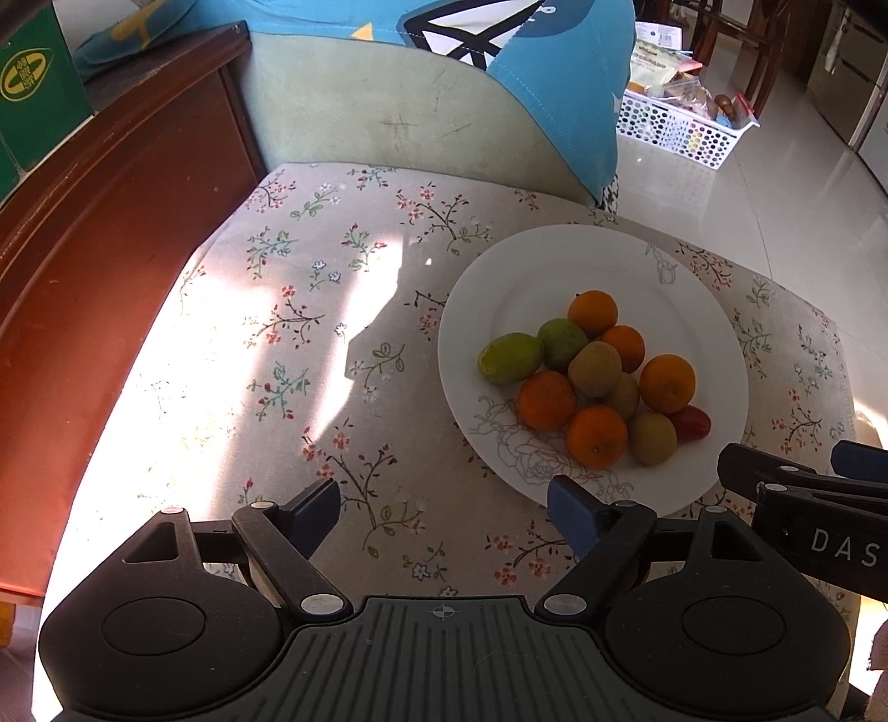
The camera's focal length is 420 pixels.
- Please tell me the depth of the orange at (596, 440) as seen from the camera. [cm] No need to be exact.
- About 20 cm from the camera.
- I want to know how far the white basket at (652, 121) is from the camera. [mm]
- Maybe 862 mm.
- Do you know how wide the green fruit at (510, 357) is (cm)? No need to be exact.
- Somewhere near 4 cm.
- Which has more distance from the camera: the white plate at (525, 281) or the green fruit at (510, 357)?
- The white plate lies farther out.
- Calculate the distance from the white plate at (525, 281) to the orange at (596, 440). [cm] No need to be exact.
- Around 12 cm.
